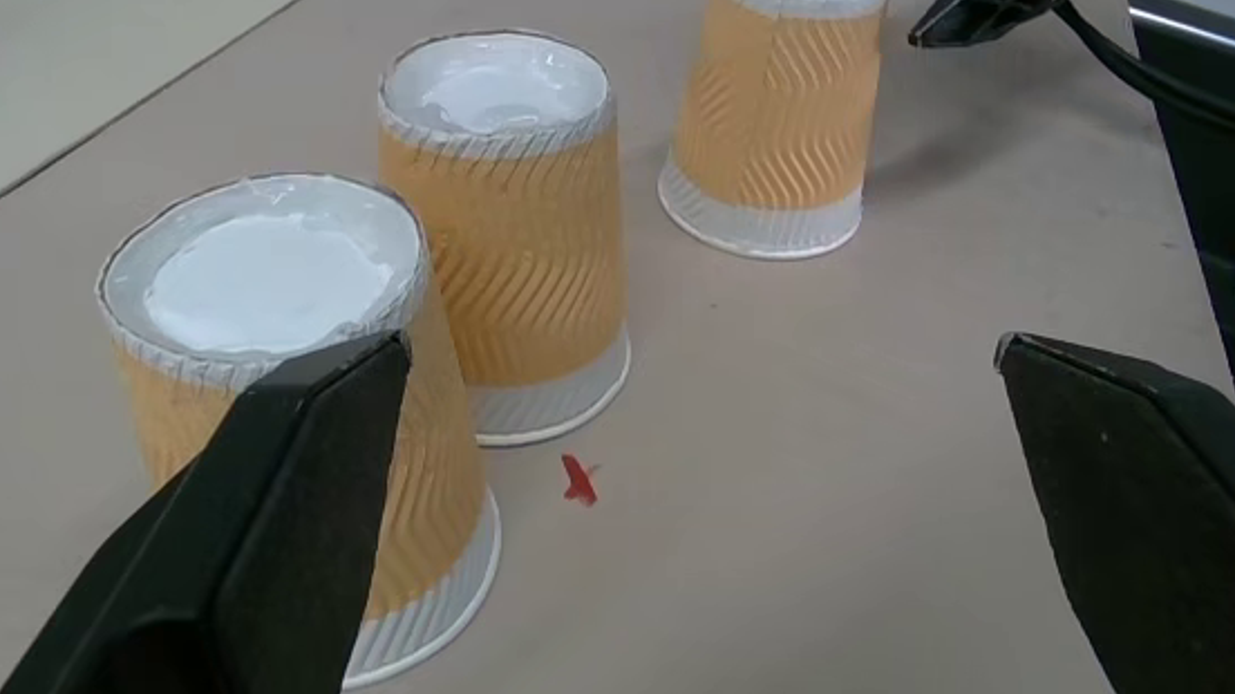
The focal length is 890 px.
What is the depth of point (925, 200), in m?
0.337
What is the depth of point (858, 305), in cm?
29.3
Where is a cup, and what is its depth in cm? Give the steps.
Pixel: (766, 169)
Opposite edges: (689, 85), (873, 109)
Size in the image = √((873 - 689)² + (109 - 85)²) = 186 px
Actual size ≈ 6.1 cm
Distance from the camera = focal length · actual size / size in the image = 890 · 6.1 / 186 = 29.2 cm
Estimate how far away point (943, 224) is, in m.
0.327
